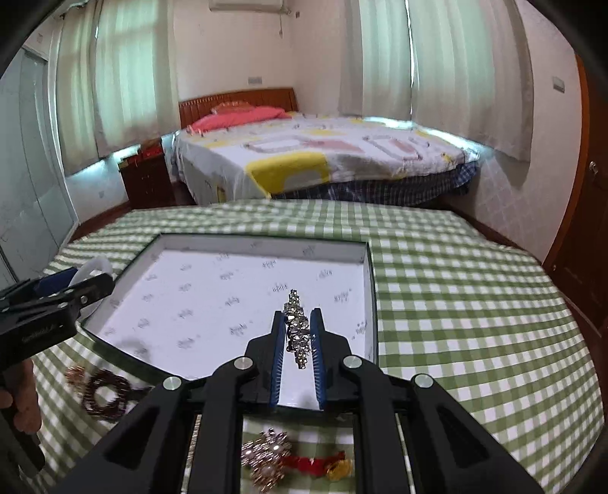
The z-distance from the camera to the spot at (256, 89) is 2.097 m.
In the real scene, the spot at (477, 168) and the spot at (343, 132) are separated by 0.950 m, point to point.
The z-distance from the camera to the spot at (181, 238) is 0.340 m.
